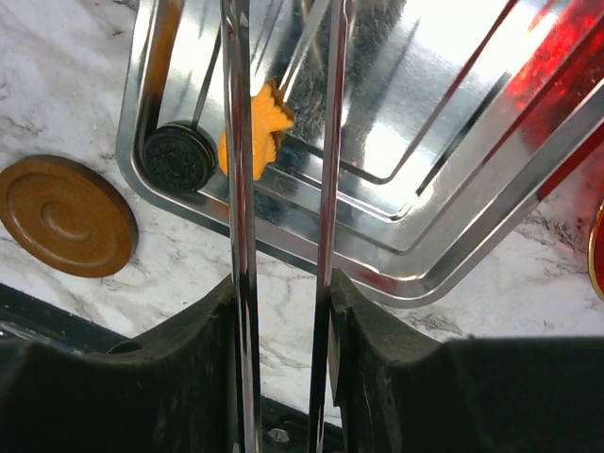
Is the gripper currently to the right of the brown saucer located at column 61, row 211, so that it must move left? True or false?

True

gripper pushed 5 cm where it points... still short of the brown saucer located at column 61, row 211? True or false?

True

